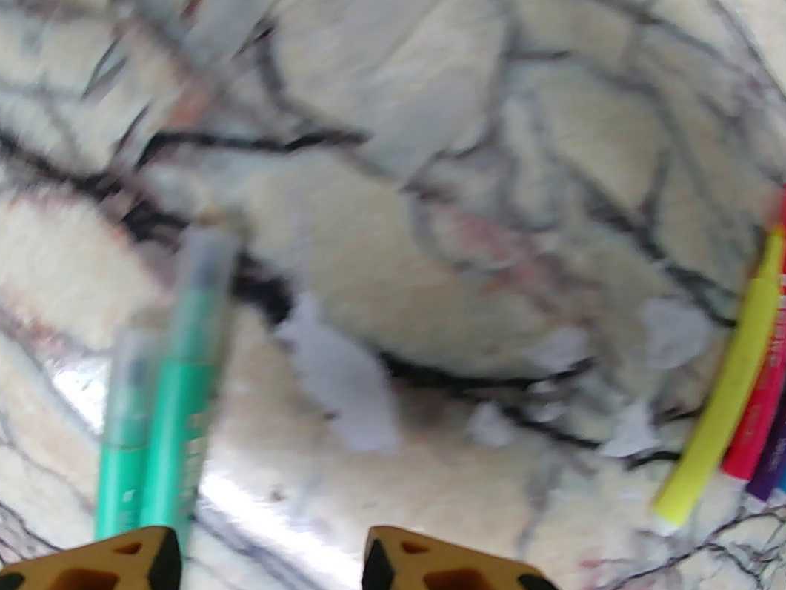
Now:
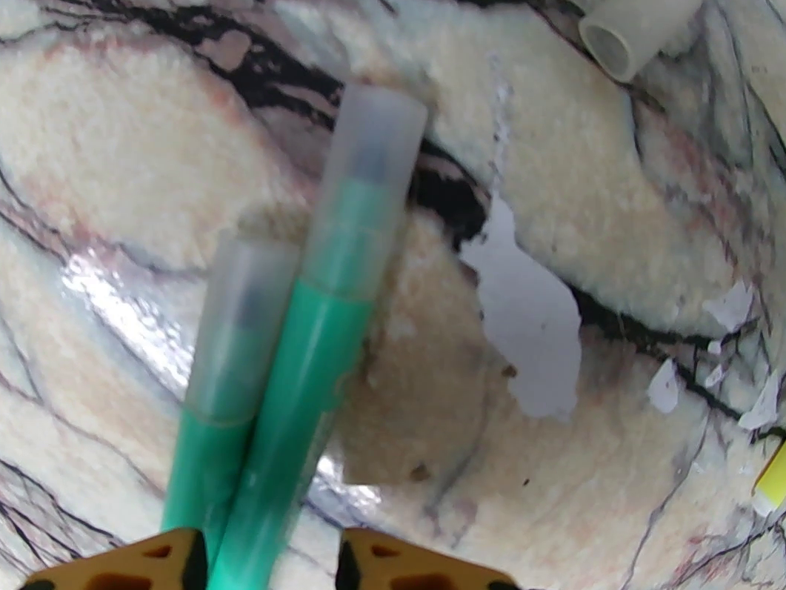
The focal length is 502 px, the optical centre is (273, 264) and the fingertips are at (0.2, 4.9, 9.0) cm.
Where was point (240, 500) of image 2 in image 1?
[143, 513]
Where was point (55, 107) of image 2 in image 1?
[17, 241]
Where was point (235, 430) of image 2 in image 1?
[135, 456]
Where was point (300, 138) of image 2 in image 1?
[165, 261]
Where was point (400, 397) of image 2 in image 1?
[249, 436]
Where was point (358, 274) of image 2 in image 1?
[198, 348]
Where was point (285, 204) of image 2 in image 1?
[157, 305]
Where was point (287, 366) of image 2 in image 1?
[161, 411]
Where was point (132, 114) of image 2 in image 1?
[64, 247]
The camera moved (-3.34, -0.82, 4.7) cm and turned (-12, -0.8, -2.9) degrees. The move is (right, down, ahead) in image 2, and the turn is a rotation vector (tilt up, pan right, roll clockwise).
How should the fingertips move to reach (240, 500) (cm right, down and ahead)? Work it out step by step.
Same point in image 1: (143, 513)
Lens distortion: too large to triangulate
Depth by eye ~ 9.6 cm
Right of the camera ~ -0.7 cm
Down from the camera ~ 5.0 cm
Offset = (right, down, depth) - fingertips = (-0.7, 5.0, 9.6) - (0.2, 4.9, 9.0) = (-0.9, 0.1, 0.6) cm
Between the fingers? maybe
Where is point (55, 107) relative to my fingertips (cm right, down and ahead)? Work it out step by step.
Same point in image 1: (17, 241)
Lens distortion: too large to triangulate
Depth by eye ~ 9.8 cm
Right of the camera ~ -4.8 cm
Down from the camera ~ -3.5 cm
Offset = (right, down, depth) - fingertips = (-4.8, -3.5, 9.8) - (0.2, 4.9, 9.0) = (-5.0, -8.4, 0.8) cm
Between the fingers? no
